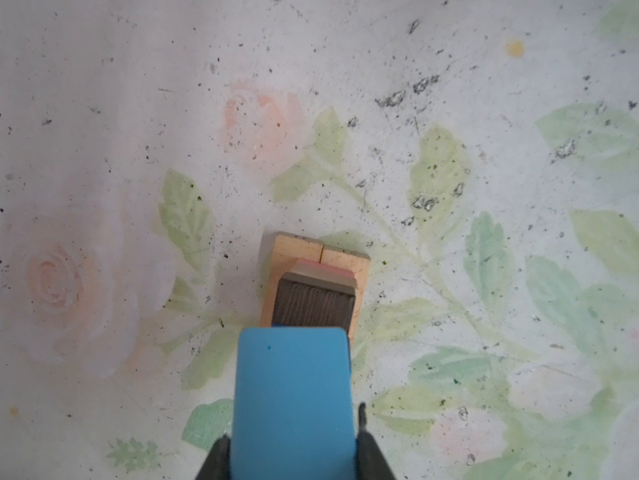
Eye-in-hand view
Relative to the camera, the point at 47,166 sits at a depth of 0.207 m.
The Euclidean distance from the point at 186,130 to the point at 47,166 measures 0.086 m.
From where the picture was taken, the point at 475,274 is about 0.200 m away.
